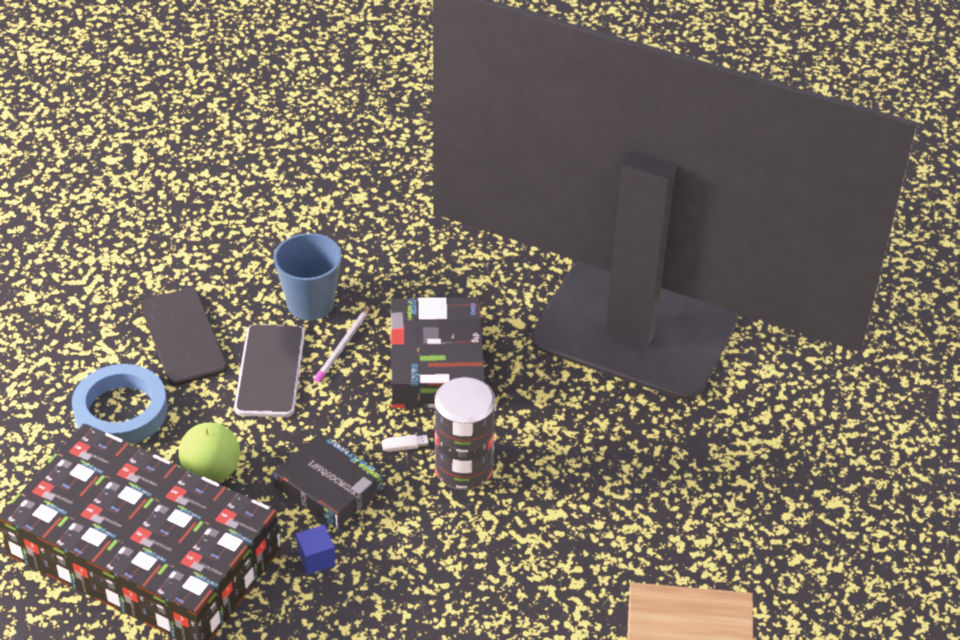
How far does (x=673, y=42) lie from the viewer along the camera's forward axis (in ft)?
8.671

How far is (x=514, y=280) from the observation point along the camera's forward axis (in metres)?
2.294

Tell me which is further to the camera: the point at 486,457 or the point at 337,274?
the point at 337,274

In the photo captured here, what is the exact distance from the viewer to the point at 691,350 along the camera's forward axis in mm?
2201

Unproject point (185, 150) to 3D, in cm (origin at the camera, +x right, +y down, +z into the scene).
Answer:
(-39.6, -22.8, 245.7)

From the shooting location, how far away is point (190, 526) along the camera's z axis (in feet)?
6.318

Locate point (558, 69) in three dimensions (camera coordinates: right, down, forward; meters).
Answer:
(0.086, -0.275, 2.008)

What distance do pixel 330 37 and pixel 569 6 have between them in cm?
35.8

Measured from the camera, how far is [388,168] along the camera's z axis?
2.439 metres

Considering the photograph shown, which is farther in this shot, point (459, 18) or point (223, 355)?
point (223, 355)

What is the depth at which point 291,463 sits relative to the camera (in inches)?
80.53

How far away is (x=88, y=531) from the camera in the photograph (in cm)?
191.9

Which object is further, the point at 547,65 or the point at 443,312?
the point at 443,312

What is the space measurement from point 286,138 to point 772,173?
2.526 feet

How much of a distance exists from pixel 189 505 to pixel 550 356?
495 mm

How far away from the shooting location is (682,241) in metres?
2.100

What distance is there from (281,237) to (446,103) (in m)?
0.345
